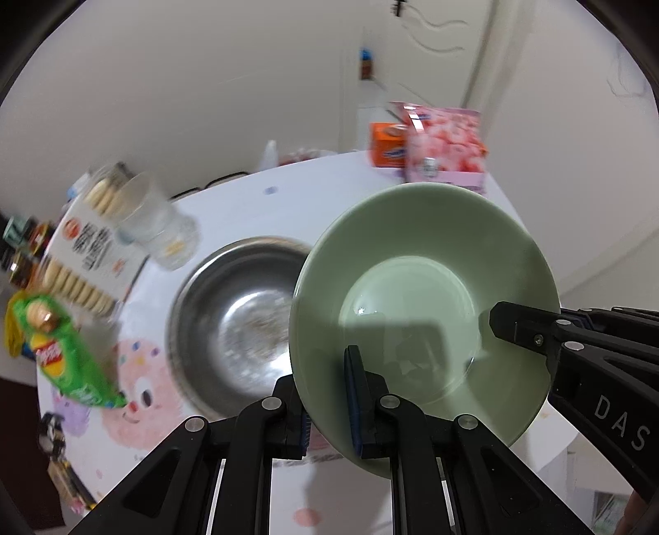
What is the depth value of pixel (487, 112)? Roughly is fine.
~87cm
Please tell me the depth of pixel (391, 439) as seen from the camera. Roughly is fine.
~7cm
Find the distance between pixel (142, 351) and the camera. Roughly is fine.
~26cm
